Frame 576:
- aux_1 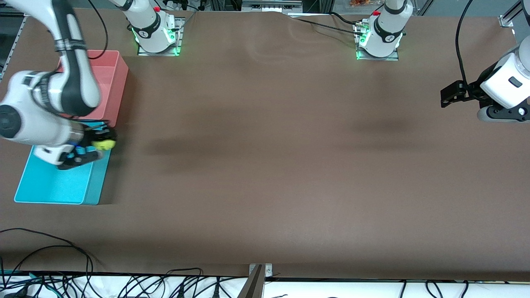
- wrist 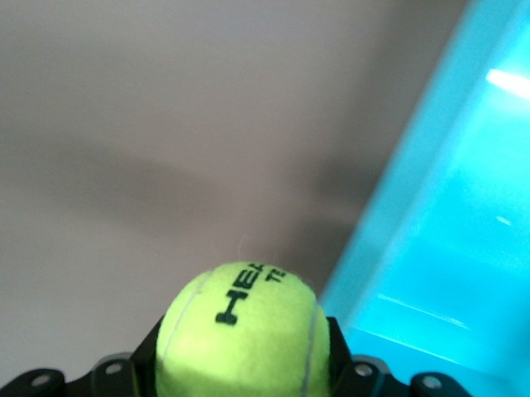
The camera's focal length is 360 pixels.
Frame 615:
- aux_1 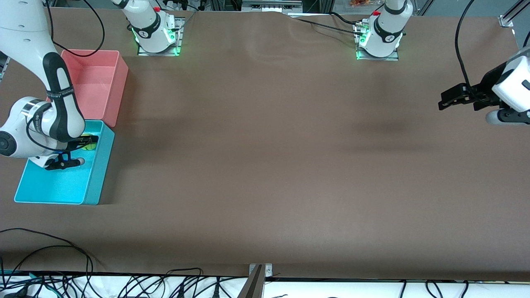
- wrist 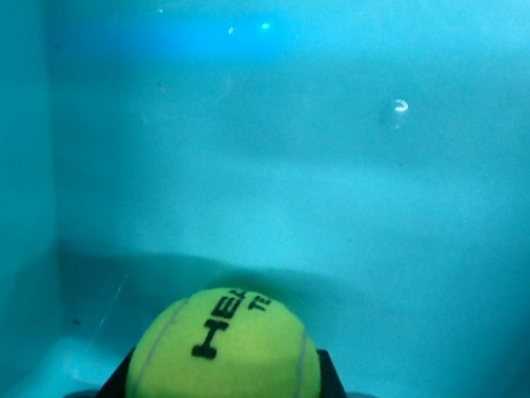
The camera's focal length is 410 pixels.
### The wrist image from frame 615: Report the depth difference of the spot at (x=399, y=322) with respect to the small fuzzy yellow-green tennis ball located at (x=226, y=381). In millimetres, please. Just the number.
65

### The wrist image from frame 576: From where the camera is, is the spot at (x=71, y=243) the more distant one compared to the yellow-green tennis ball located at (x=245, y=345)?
yep

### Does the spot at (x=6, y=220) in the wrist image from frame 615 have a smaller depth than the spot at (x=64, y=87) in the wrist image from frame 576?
yep

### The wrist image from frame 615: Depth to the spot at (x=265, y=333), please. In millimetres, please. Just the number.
113

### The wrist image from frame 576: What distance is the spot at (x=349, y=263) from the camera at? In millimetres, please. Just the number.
292

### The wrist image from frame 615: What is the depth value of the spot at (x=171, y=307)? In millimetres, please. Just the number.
126

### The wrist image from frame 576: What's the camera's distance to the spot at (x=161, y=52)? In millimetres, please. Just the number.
274

